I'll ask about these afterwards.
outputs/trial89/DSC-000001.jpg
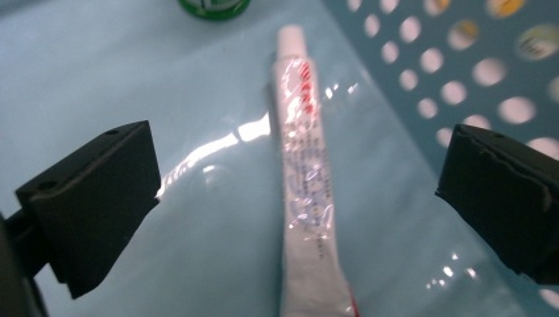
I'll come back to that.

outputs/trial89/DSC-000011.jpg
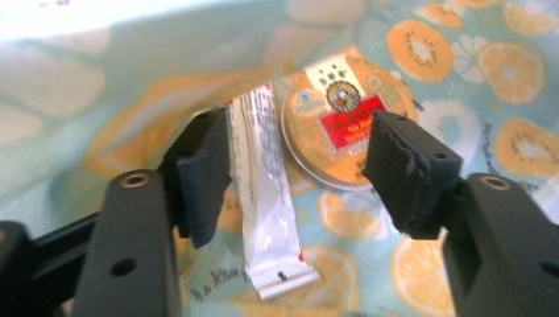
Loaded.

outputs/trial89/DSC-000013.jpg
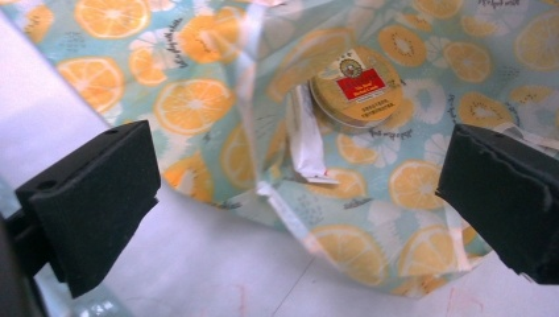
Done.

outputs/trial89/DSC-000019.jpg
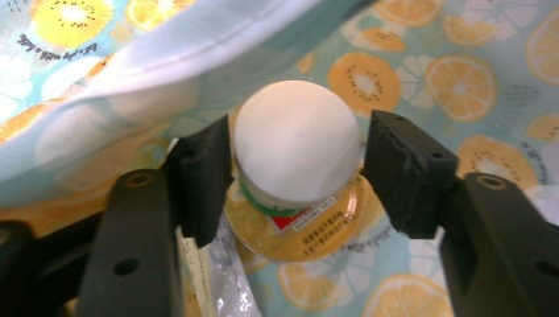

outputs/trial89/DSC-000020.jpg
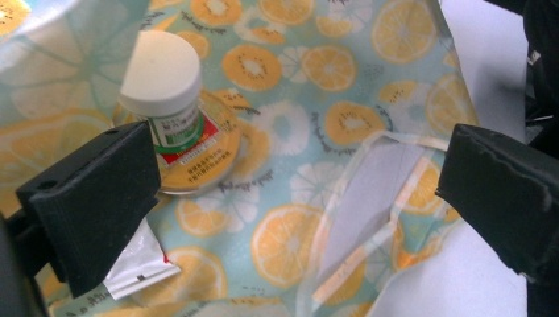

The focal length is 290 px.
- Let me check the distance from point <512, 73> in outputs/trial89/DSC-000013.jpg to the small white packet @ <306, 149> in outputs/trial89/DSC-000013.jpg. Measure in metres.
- roughly 0.231 m
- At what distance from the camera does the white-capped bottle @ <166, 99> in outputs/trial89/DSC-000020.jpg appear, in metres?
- Approximately 0.126 m.
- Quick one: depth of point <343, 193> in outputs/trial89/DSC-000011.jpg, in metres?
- Depth: 0.156 m.
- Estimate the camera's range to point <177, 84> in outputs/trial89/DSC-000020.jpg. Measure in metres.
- I'd estimate 0.129 m.
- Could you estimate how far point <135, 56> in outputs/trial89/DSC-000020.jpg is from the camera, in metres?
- Looks like 0.130 m.
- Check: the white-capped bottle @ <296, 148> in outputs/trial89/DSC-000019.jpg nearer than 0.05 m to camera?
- no
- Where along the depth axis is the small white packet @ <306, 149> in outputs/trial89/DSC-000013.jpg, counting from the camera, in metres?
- 0.193 m.
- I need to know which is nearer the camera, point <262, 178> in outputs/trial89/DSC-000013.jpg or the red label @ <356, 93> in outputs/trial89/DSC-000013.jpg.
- That would be point <262, 178> in outputs/trial89/DSC-000013.jpg.
